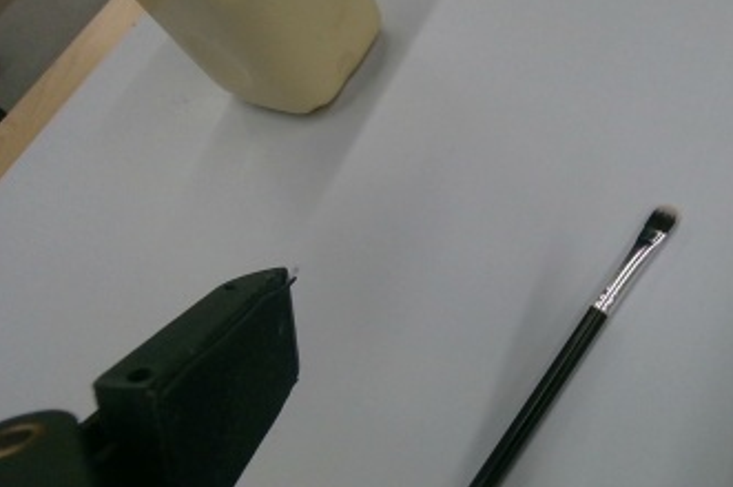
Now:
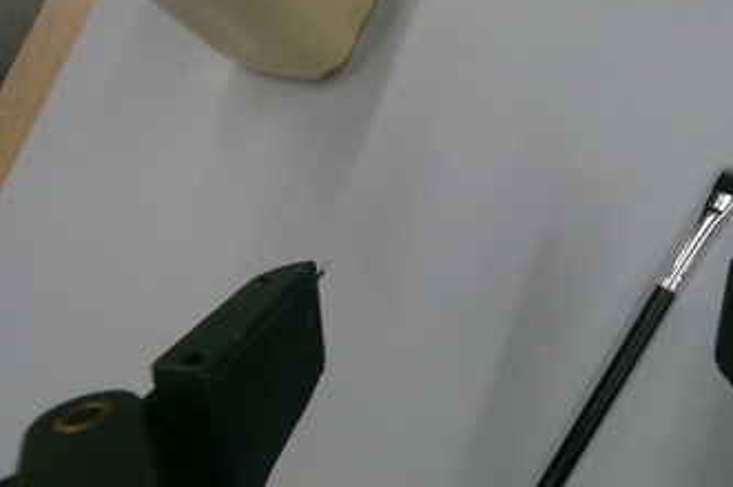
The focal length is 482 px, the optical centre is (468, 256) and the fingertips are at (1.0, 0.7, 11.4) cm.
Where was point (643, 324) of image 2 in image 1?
[576, 342]
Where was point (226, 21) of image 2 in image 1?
[227, 50]
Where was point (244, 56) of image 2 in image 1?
[241, 88]
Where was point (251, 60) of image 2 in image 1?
[246, 93]
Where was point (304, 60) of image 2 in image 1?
[293, 93]
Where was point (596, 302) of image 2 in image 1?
[535, 319]
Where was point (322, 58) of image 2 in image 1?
[310, 93]
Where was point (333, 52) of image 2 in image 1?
[321, 90]
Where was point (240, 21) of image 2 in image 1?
[239, 50]
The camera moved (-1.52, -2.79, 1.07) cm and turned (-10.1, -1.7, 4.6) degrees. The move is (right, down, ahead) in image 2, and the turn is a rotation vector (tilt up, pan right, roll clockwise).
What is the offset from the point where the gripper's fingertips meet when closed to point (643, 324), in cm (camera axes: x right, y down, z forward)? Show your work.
Same point in image 1: (576, 342)
Lens distortion: small
Without the rotation = (576, 342) rotated by (10.1, 1.7, -4.6) degrees = (593, 247)
Shift in y = 247 − 324 = -77 px
Pixels from centre = 247 − 256 = -9 px
Depth = (focal length × move down − pixels from centre × move ahead) ÷ shift = (482 × (-2.79) − (-9) × 1.07) ÷ (-77) = (-1344.78 − (-9.63)) ÷ (-77) = -1335.15 ÷ (-77) = 17.3 cm
Right of the camera = (x − centre x) × depth ÷ focal length = (643 − 468) × 17.3 ÷ 482 = 6.3 cm
Down from the camera = (y − centre y) × depth ÷ focal length = (324 − 256) × 17.3 ÷ 482 = 2.4 cm
From the fingertips = (right, down, depth) − fingertips = (6.3, 2.4, 17.3) − (1.0, 0.7, 11.4) = (5.3, 1.7, 5.9) cm
Would the fingertips close on that exact spot? no
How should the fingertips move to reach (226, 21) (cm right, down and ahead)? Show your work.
Same point in image 1: (227, 50)
Lens distortion: small
Without the rotation = (227, 50) rotated by (10.1, 1.7, -4.6) degrees = (203, -33)
Shift in y = -33 − 21 = -54 px
Pixels from centre = -33 − 256 = -289 px
Depth = (focal length × move down − pixels from centre × move ahead) ÷ shift = (482 × (-2.79) − (-289) × 1.07) ÷ (-54) = (-1344.78 − (-309.23)) ÷ (-54) = -1035.55 ÷ (-54) = 19.2 cm
Right of the camera ≈ -9.8 cm
Down from the camera ≈ -9.5 cm
From the fingertips = (right, down, depth) − fingertips = (-9.8, -9.5, 19.2) − (1.0, 0.7, 11.4) = (-10.8, -10.2, 7.8) cm
Would the fingertips close on that exact spot? no
